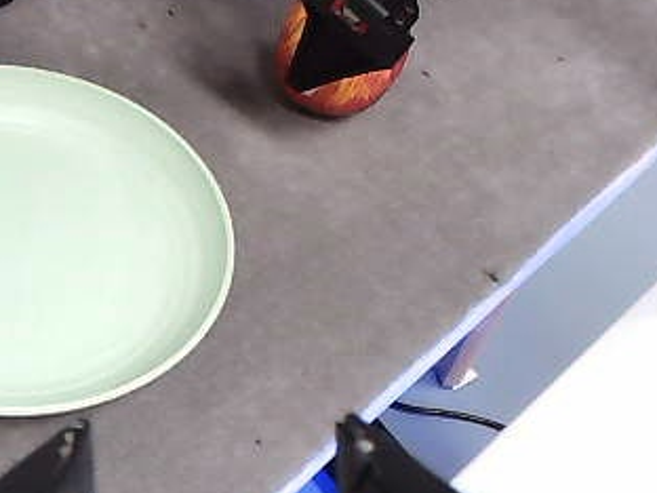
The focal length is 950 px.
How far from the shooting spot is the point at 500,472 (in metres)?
0.450

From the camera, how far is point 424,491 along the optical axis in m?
0.107

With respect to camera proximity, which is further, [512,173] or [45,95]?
[512,173]

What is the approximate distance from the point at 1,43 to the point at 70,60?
39 mm

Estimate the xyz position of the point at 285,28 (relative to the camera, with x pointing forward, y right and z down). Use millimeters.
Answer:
(544, -25, -124)

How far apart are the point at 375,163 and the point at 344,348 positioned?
133 mm

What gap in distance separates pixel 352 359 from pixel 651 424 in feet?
0.513

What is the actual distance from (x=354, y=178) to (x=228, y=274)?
5.03 inches

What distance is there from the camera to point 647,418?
499 millimetres

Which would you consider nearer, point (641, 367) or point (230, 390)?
point (230, 390)

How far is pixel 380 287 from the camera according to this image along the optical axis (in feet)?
1.616

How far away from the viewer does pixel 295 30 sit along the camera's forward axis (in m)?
0.532

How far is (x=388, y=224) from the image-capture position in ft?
1.713

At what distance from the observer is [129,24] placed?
55.9 centimetres

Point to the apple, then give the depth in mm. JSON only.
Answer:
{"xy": [344, 83], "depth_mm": 530}

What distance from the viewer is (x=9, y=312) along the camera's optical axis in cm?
40.4

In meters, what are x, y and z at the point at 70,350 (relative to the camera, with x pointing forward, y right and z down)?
(0.402, -0.111, 0.045)

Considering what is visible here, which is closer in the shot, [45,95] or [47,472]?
[47,472]
